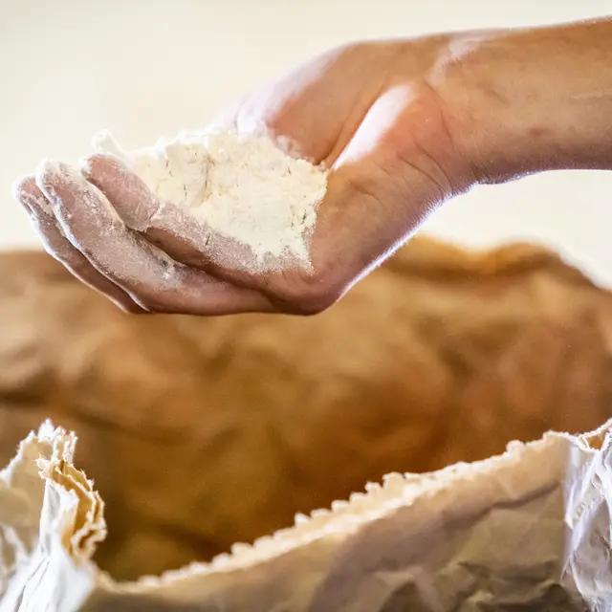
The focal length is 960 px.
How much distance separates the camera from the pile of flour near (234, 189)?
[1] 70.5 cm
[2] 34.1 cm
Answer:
[2]
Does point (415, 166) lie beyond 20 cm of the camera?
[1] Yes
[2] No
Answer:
[1]
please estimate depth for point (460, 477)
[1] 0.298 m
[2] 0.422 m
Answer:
[1]
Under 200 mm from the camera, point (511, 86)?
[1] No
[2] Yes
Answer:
[1]
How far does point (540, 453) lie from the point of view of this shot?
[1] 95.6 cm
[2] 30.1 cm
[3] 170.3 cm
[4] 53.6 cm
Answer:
[2]
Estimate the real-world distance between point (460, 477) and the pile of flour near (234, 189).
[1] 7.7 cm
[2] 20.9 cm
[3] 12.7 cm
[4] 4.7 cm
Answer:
[3]
